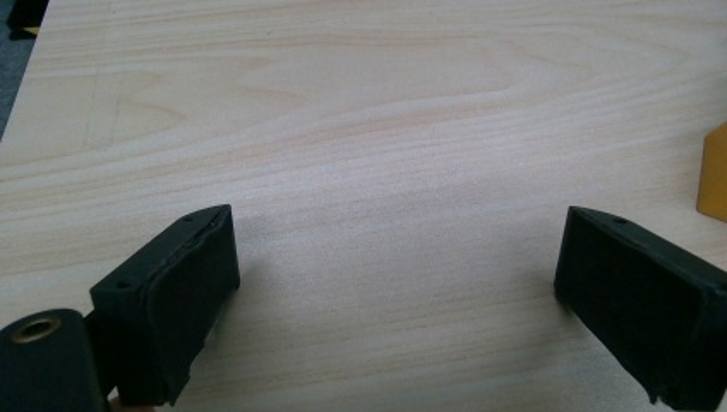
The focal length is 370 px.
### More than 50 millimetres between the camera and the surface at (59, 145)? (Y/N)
Y

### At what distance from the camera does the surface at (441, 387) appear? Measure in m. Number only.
0.091

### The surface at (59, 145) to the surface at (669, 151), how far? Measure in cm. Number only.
20.4

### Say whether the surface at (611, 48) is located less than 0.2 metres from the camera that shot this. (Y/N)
Y

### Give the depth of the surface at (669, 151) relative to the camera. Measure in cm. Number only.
12.0

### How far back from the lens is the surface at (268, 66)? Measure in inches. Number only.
5.6

